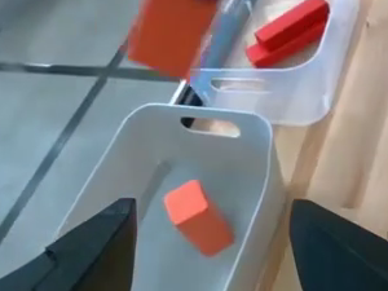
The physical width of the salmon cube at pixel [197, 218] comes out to 0.032 m.
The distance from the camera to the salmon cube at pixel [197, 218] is 0.304 m.
